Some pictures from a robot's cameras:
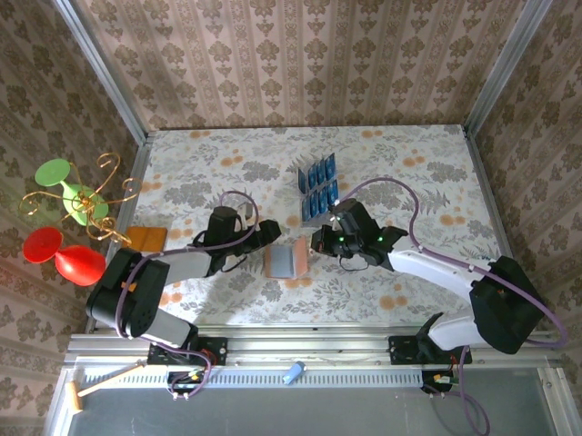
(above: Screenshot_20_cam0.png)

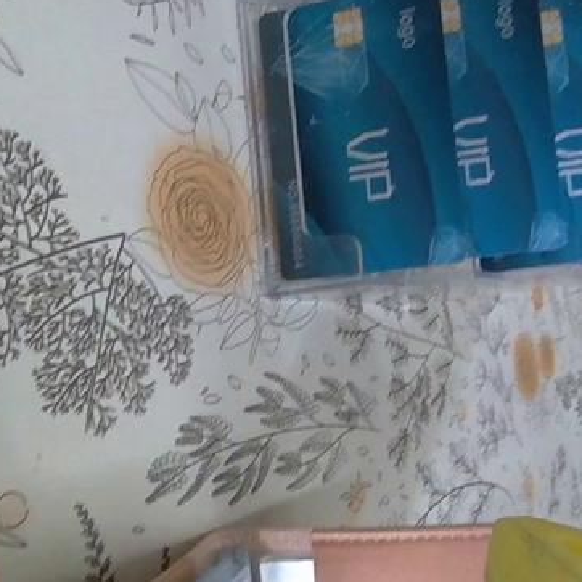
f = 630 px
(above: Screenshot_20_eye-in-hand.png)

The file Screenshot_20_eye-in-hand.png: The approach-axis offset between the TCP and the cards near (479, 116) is 13 cm.
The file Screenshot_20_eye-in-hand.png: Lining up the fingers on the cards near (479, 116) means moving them 7 cm right and 5 cm up.
